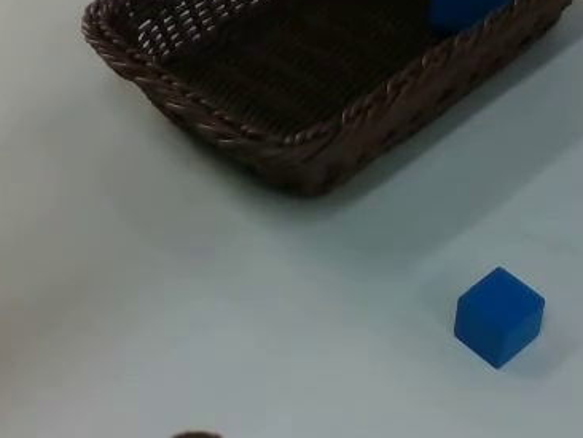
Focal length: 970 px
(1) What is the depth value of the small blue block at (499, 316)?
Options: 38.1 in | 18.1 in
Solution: 18.1 in
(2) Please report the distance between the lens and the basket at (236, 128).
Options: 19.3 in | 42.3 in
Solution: 19.3 in
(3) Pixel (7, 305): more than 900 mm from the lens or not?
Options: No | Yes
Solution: No
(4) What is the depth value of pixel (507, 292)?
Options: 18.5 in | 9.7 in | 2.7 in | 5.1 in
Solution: 18.5 in
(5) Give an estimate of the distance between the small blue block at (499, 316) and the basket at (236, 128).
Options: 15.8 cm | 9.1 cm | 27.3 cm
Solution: 15.8 cm
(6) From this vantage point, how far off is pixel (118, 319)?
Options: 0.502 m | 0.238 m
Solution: 0.502 m
